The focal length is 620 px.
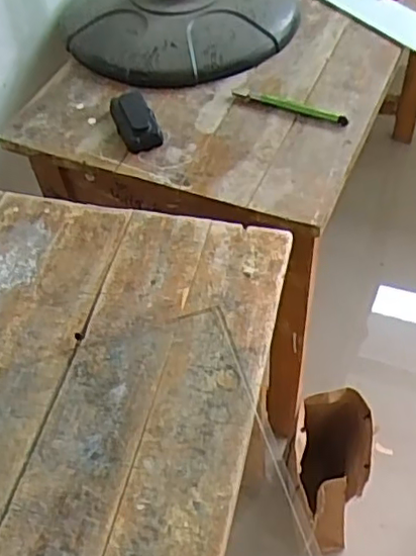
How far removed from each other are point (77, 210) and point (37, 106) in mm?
255

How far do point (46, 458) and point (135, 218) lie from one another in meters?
0.31

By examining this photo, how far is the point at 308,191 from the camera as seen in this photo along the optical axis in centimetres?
79.2

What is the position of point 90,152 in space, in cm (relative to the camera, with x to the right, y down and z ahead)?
(-16.5, -17.6, 87.3)

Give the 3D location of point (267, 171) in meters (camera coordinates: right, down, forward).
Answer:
(0.078, -0.141, 0.819)

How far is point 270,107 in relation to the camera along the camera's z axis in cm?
91.2

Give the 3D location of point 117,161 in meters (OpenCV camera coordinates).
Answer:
(-0.124, -0.160, 0.852)

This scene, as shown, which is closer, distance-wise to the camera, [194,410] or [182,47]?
[194,410]

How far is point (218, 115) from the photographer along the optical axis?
0.91 meters

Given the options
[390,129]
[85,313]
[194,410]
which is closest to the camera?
[194,410]

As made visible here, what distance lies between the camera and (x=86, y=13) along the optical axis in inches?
40.09

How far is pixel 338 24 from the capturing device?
1.06 meters

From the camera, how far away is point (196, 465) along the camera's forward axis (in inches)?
21.86

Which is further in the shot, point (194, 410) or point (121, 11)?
point (121, 11)

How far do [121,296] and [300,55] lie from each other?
0.55 m

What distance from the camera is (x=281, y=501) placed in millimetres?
1224

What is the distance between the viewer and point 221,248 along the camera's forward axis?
71.6 centimetres

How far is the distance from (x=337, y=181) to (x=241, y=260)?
0.639 ft

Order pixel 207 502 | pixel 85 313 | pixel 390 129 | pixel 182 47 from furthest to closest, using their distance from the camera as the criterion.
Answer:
pixel 390 129 > pixel 182 47 > pixel 85 313 > pixel 207 502

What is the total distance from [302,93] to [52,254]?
1.513 feet

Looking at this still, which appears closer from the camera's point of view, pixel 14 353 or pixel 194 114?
pixel 14 353

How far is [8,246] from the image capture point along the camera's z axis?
74.0cm

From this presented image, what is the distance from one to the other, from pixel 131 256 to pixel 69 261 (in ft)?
0.24
